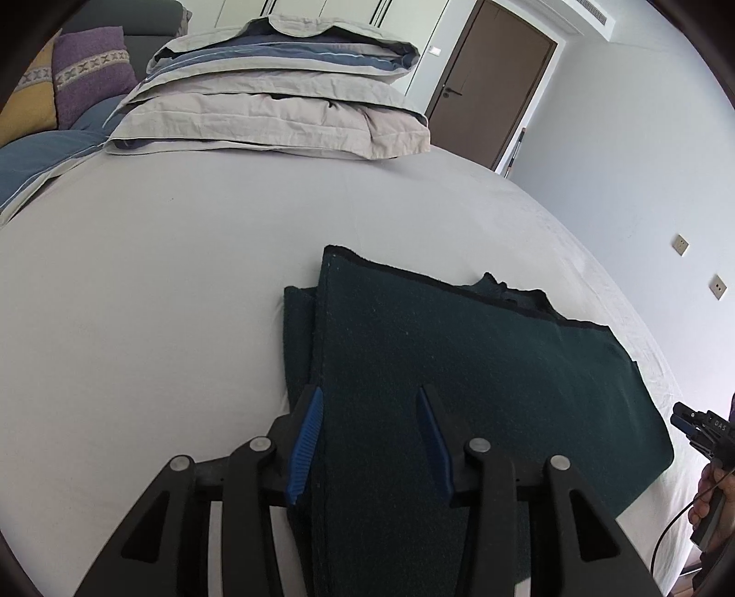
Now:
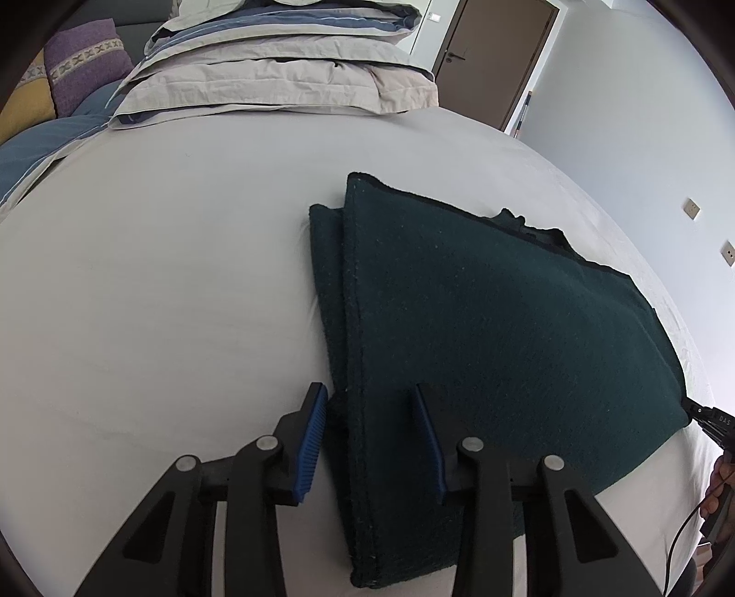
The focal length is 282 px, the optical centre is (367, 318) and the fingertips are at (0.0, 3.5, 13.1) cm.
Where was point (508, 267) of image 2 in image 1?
[480, 346]
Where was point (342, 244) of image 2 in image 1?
[312, 335]
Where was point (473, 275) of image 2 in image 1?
[442, 360]
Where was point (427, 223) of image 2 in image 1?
[402, 303]
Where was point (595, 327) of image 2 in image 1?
[565, 399]
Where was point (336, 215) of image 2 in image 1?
[309, 298]
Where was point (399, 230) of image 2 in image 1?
[371, 314]
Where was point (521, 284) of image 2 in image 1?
[491, 364]
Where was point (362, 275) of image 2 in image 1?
[328, 370]
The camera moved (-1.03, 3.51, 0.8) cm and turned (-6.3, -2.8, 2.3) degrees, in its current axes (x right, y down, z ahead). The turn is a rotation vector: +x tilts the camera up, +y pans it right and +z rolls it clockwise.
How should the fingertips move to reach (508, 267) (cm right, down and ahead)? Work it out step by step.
In image 1: (480, 346)
Lens distortion: too large to triangulate
Depth by eye ≈ 19.7 cm
Right of the camera ≈ 10.9 cm
Down from the camera ≈ -3.9 cm
Offset = (right, down, depth) - fingertips = (10.9, -3.9, 19.7) - (0.0, 3.5, 13.1) = (10.9, -7.4, 6.6) cm
Between the fingers? no
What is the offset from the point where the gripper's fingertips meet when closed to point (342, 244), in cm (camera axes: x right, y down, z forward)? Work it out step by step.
In image 1: (312, 335)
Lens distortion: small
Without the rotation = (312, 335) rotated by (6.3, 2.8, -2.3) degrees = (326, 306)
Disparity in y = 306 - 244 = 62 px
Pixels from centre = 306 - 318 = -12 px
Depth = (focal length · move down - pixels from centre · move ahead) / disparity = (282 · 3.51 - (-12) · 0.8) / 62 = (989.82 - (-9.6)) / 62 = 999.42 / 62 = 16.1 cm
Right of the camera = (x - centre x) · depth / focal length = (342 - 367) · 16.1 / 282 = -1.4 cm
Down from the camera = (y - centre y) · depth / focal length = (244 - 318) · 16.1 / 282 = -4.2 cm
Offset = (right, down, depth) - fingertips = (-1.4, -4.2, 16.1) - (0.0, 3.5, 13.1) = (-1.4, -7.7, 3.0) cm
Between the fingers? no
